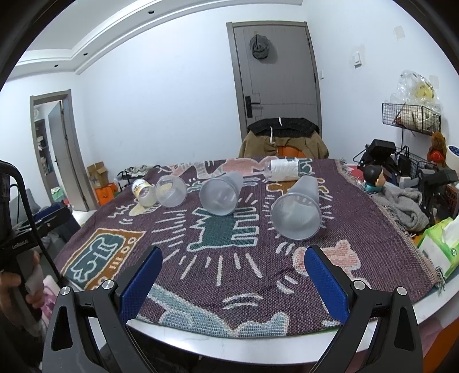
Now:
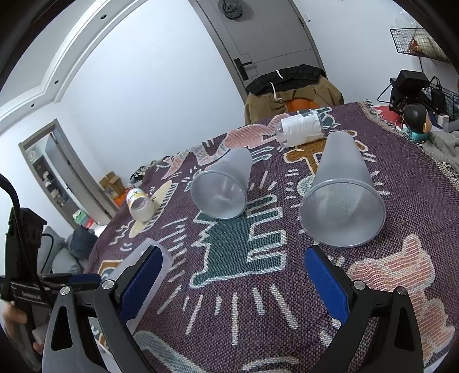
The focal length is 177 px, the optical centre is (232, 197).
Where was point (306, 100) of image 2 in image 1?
[296, 149]
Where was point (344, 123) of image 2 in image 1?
[318, 173]
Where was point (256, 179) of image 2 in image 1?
[243, 196]
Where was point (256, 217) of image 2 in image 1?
[240, 217]
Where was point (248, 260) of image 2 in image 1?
[232, 239]
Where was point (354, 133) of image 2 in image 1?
[322, 181]
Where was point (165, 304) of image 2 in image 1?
[164, 260]
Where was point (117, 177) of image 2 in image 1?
[105, 169]
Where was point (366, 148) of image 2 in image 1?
[327, 191]
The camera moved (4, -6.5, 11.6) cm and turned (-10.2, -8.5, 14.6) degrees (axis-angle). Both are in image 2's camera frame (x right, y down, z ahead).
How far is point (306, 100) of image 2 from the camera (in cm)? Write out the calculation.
Same point in image 1: (296, 149)
Lens distortion: too large to triangulate
Estimated depth ≈ 84.3 cm
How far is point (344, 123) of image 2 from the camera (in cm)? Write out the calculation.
Same point in image 1: (318, 173)
Lens distortion: too large to triangulate
Estimated depth ≈ 35.6 cm
